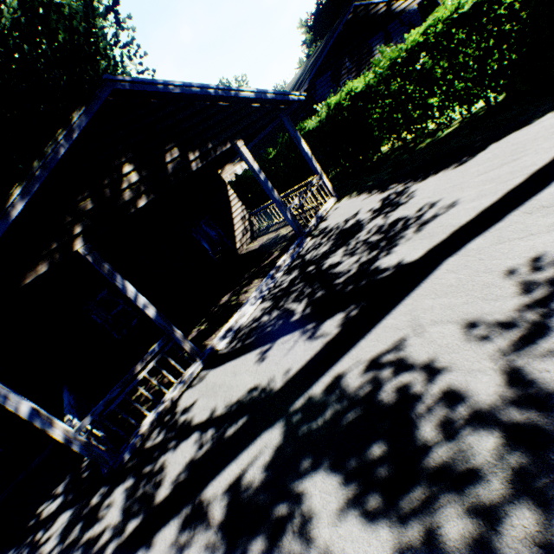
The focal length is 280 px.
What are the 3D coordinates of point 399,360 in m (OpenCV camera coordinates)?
(1.51, 1.03, 3.43)

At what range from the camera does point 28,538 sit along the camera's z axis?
5.48 metres

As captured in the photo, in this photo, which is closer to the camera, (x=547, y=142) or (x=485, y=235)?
(x=485, y=235)

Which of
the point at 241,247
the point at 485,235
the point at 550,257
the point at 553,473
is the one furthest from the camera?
the point at 241,247

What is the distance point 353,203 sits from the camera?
9.09 metres

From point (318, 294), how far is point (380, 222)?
255cm

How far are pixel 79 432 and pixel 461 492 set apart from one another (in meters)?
5.93

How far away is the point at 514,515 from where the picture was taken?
1.91 meters

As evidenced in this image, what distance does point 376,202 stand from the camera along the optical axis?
7.95 meters

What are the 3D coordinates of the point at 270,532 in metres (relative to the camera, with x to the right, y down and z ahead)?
(-0.07, 2.58, 2.79)

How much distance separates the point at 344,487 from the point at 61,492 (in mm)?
6948

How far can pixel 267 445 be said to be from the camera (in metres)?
3.66

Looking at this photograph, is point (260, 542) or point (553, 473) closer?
point (553, 473)

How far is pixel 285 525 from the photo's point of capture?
276 cm

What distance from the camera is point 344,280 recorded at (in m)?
5.70

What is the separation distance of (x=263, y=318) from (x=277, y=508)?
3968 mm

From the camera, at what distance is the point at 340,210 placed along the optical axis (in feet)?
30.7

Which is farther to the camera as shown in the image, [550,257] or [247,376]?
[247,376]

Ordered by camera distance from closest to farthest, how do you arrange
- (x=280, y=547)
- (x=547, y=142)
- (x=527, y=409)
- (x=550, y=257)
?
(x=527, y=409) < (x=280, y=547) < (x=550, y=257) < (x=547, y=142)

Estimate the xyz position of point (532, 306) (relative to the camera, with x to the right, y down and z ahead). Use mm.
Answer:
(2707, 316, 2932)

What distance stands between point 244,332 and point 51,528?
5101 millimetres

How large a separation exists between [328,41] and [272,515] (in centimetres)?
2248

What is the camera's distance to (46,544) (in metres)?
4.98
